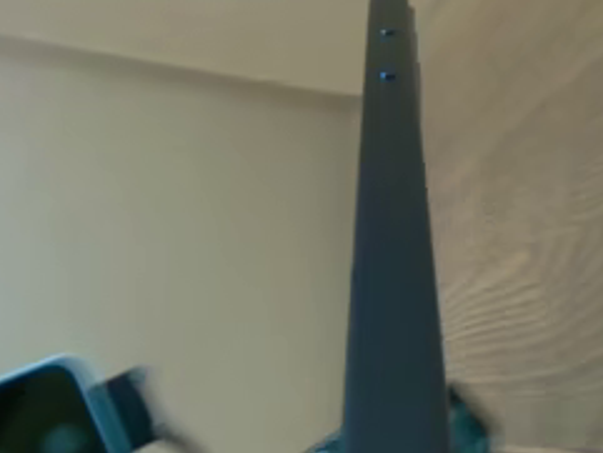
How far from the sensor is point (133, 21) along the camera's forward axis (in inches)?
32.30

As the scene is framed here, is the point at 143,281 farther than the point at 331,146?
No

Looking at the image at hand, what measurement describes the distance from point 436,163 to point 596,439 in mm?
329

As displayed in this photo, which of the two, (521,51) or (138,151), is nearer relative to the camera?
(521,51)

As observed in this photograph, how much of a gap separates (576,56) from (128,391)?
0.34m

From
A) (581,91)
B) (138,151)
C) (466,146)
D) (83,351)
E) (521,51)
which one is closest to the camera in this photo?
(581,91)

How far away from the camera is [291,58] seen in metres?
0.86

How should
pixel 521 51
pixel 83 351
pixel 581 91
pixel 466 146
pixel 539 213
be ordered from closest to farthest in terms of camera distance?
pixel 581 91, pixel 539 213, pixel 521 51, pixel 466 146, pixel 83 351

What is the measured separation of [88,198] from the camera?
0.97 metres

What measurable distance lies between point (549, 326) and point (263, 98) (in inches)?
25.99

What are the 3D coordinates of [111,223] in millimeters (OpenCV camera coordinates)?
(-213, -4, 972)

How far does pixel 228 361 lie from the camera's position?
3.131 ft

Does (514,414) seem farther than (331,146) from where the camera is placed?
No

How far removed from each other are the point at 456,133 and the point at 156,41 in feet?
1.21

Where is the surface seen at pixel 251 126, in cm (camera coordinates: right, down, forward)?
(-5.9, -12.7, 104.7)

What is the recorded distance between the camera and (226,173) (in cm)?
102.3

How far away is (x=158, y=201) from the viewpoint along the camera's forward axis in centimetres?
99.2

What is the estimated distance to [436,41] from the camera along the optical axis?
72.1cm

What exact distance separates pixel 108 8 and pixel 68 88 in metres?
0.23

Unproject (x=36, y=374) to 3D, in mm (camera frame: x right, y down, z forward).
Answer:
(-69, 39, 228)

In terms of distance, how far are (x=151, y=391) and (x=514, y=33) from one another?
1.896ft

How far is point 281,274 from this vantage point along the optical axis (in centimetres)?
100.0

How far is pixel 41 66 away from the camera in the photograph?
39.70 inches
